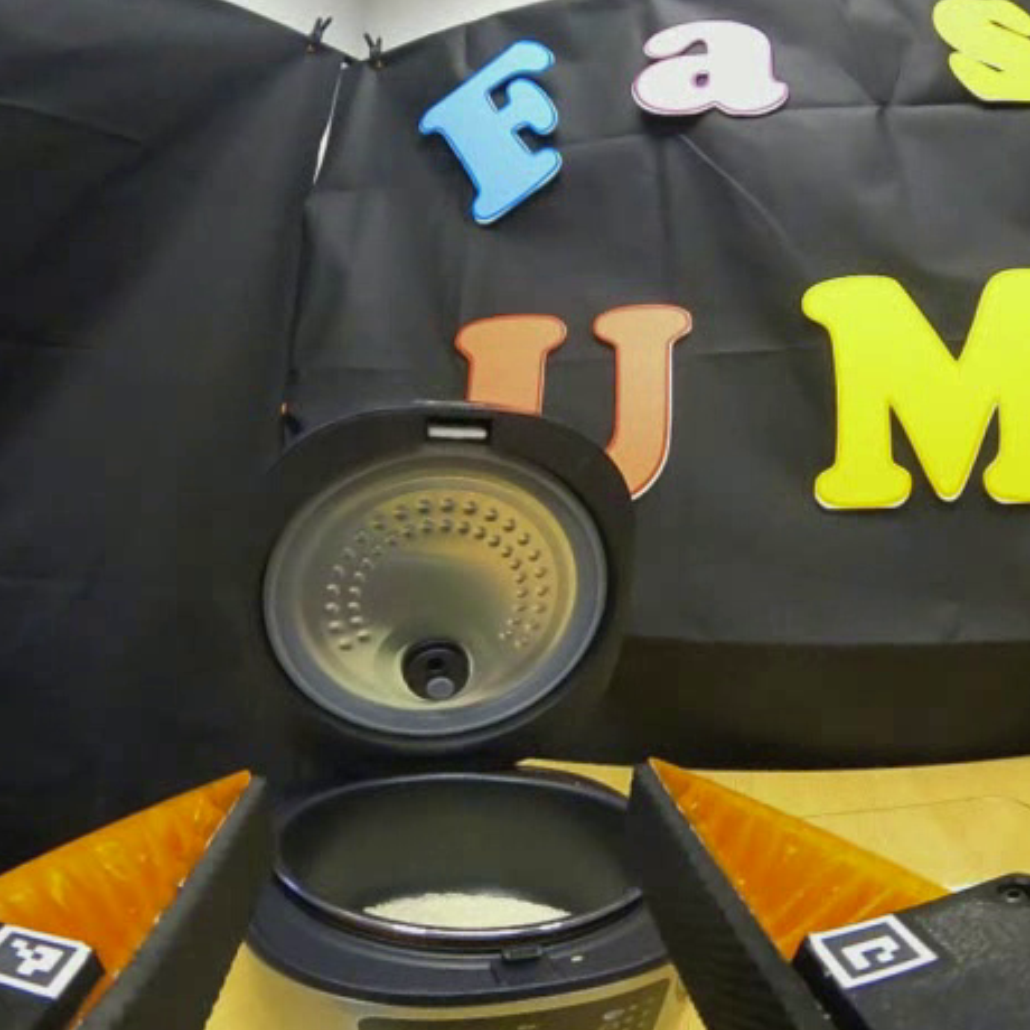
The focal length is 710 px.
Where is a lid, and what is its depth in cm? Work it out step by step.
Pixel: (448, 504)
Edges: (258, 584), (621, 584)
Size in the image = 621 - 258 = 363 px
True size ≈ 19.3 cm
Depth = focal length · true size / size in the image = 710 · 19.3 / 363 = 37.7 cm
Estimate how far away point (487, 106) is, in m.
0.963
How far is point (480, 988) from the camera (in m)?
0.181
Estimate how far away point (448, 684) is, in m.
0.375
